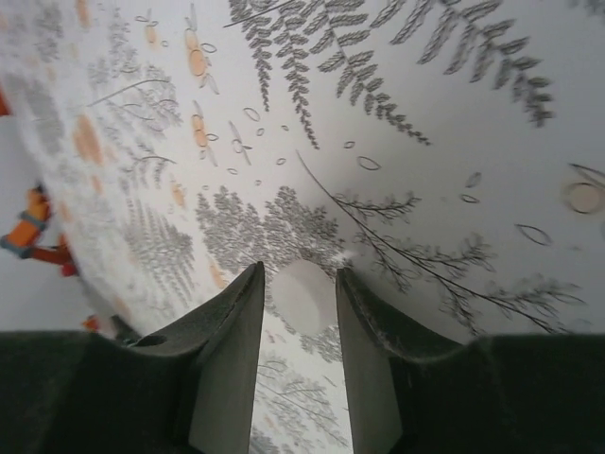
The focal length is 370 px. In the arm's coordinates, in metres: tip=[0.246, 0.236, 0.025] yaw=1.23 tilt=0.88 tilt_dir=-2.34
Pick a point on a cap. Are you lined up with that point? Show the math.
Cap: at (302, 295)
Going straight down, the gripper lands at: (322, 260)
Error right in the picture ≈ -0.009 m
Error up in the picture ≈ -0.025 m
Picture right, in the arm's axes = (cos(yaw), sin(yaw)) = (cos(1.23), sin(1.23)) = (0.334, 0.942)
Picture up, in the arm's axes = (-sin(yaw), cos(yaw)) = (-0.942, 0.334)
Move = error right · picture right + error up · picture up = -0.009 · (0.334, 0.942) + (-0.025) · (-0.942, 0.334) = (0.021, -0.017) m
New position = tip + move = (0.246, 0.236) + (0.021, -0.017) = (0.267, 0.219) m
Distance to move = √(0.021² + (-0.017)²) = 0.027 m
Lined up (within 0.02 m)? 0.027 ≥ 0.02, so no
